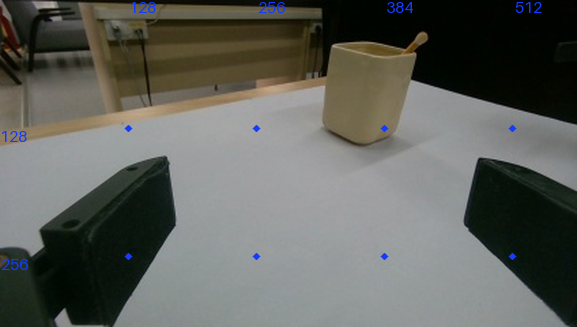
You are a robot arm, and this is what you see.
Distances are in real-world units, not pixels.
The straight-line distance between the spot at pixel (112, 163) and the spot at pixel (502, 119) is 57.6 centimeters.
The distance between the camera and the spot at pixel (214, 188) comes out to 28.5 centimeters.
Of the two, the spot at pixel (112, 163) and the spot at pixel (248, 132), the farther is the spot at pixel (248, 132).
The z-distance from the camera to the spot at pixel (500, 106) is 53.8 centimeters.
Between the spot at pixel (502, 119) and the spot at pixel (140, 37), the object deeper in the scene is the spot at pixel (140, 37).
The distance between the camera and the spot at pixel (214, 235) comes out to 23.5 centimeters.
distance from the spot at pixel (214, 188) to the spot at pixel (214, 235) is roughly 6.1 centimeters
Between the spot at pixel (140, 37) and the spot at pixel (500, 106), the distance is 148.4 centimeters.
